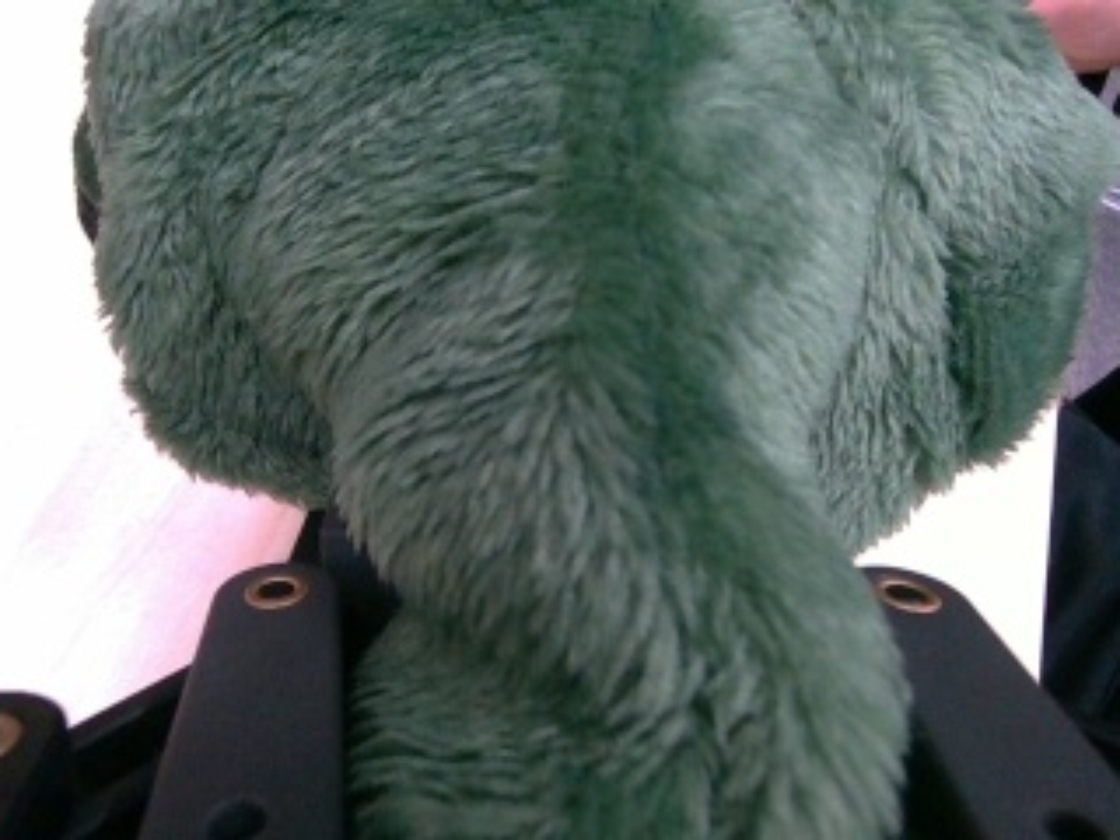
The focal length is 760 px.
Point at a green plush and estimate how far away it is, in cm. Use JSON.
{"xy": [593, 278], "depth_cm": 6.9}
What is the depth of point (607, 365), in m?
0.07
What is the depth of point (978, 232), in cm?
8.4
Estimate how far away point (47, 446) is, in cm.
20.8
